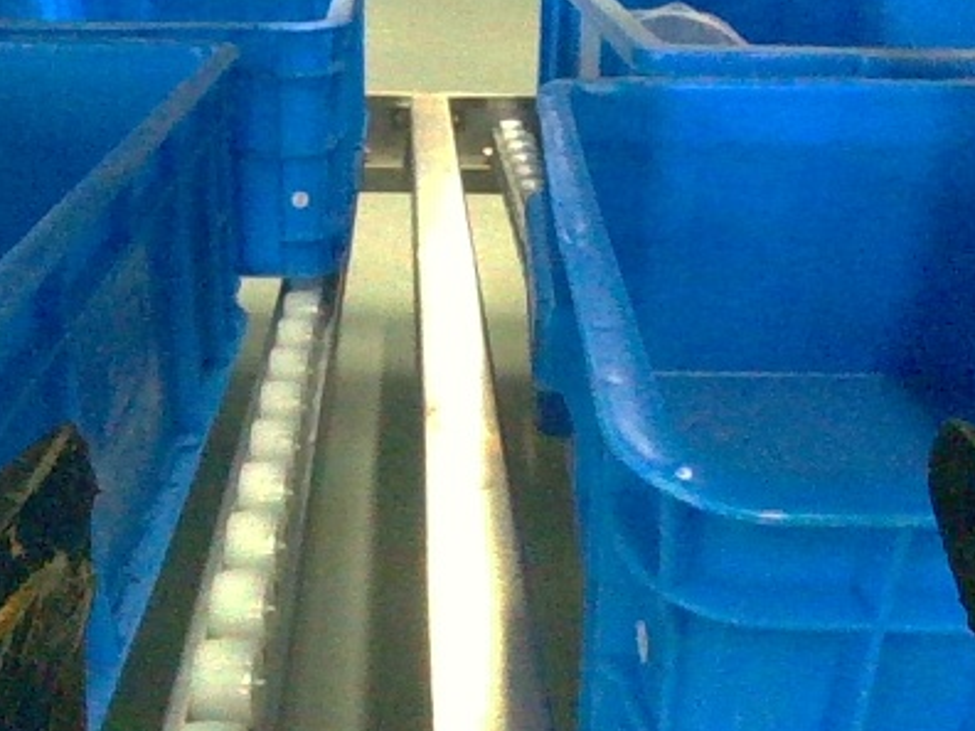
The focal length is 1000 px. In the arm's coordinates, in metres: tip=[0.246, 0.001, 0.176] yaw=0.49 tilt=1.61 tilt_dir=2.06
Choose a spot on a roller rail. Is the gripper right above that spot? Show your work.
Roller rail: at (247, 542)
Spot straight below the gripper: below the image
Offset right in the image ≈ -0.086 m
Offset up in the image ≈ 0.233 m
Image right, in the arm's axes = (cos(yaw), sin(yaw)) = (cos(0.49), sin(0.49)) = (0.882, 0.471)
Image up, in the arm's axes = (-sin(yaw), cos(yaw)) = (-0.471, 0.882)
Move = offset right × image right + offset up × image up = -0.086 × (0.882, 0.471) + 0.233 × (-0.471, 0.882) = (-0.186, 0.165) m
Target = tip + move = (0.246, 0.001) + (-0.186, 0.165) = (0.060, 0.166) m
Distance to move = √((-0.186)² + 0.165²) = 0.249 m
Lined up (within 0.02 m)? 0.249 ≥ 0.02, so no
